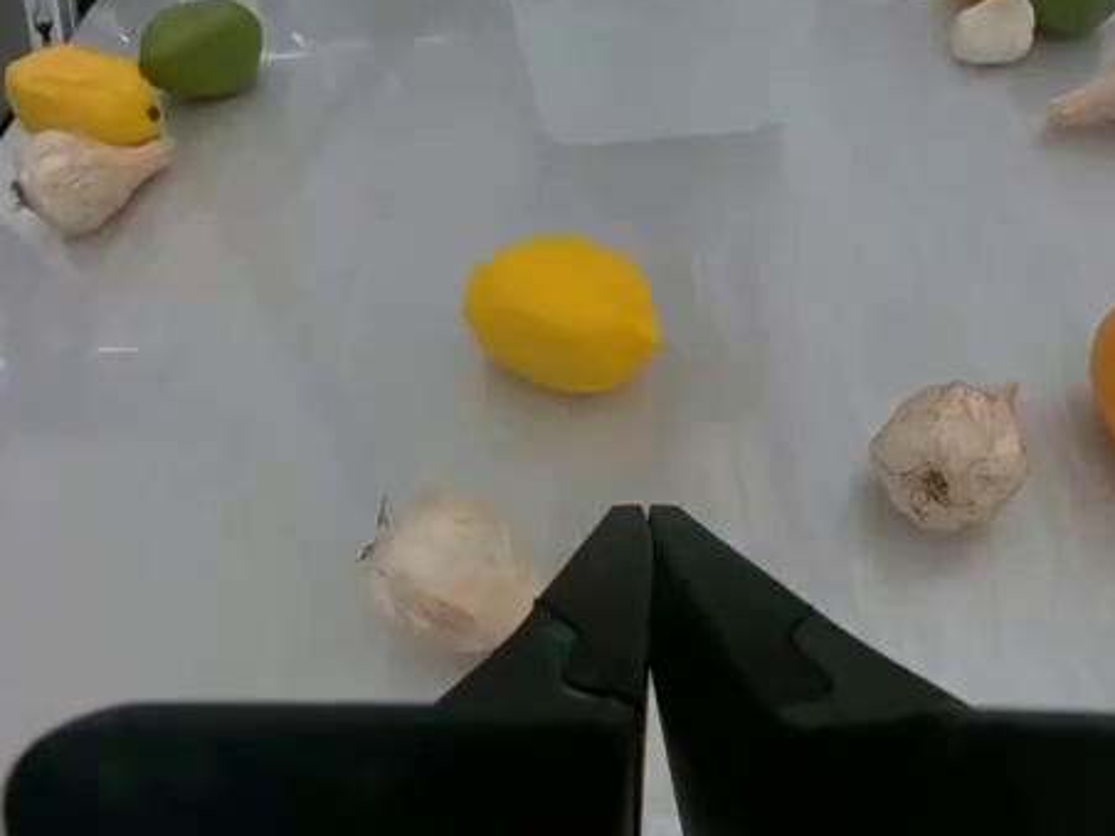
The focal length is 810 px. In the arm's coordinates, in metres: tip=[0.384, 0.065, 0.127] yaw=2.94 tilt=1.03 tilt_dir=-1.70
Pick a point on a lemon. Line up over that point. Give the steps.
Lemon: pixel (558, 307)
Where the gripper would land: (675, 771)
Gap right in the picture ≈ -0.027 m
Gap up in the picture ≈ 0.125 m
Picture right, in the arm's axes = (cos(yaw), sin(yaw)) = (cos(2.94), sin(2.94)) = (-0.980, 0.200)
Picture up, in the arm's axes = (-sin(yaw), cos(yaw)) = (-0.200, -0.980)
Move = gap right × picture right + gap up × picture up = -0.027 × (-0.980, 0.200) + 0.125 × (-0.200, -0.980) = (0.001, -0.128) m
Target = tip + move = (0.384, 0.065) + (0.001, -0.128) = (0.385, -0.063) m
Length of the move = √(0.001² + (-0.128)²) = 0.128 m
Lined up already (within 0.02 m)? 0.128 ≥ 0.02, so no
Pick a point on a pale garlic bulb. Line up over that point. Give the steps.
Pale garlic bulb: pixel (455, 588)
Where the gripper would land: (675, 771)
Gap right in the picture ≈ -0.052 m
Gap up in the picture ≈ 0.035 m
Picture right, in the arm's axes = (cos(yaw), sin(yaw)) = (cos(2.94), sin(2.94)) = (-0.980, 0.200)
Picture up, in the arm's axes = (-sin(yaw), cos(yaw)) = (-0.200, -0.980)
Move = gap right × picture right + gap up × picture up = -0.052 × (-0.980, 0.200) + 0.035 × (-0.200, -0.980) = (0.044, -0.045) m
Target = tip + move = (0.384, 0.065) + (0.044, -0.045) = (0.428, 0.020) m
Length of the move = √(0.044² + (-0.045)²) = 0.063 m
Lined up already (within 0.02 m)? 0.063 ≥ 0.02, so no
